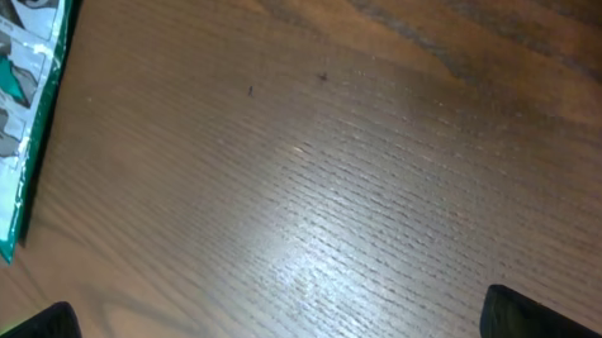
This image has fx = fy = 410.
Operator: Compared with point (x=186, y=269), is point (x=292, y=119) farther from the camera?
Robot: no
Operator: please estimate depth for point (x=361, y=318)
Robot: 0.198 m
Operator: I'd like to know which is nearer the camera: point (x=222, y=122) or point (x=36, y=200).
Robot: point (x=222, y=122)
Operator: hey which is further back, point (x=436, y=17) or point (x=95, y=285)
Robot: point (x=95, y=285)
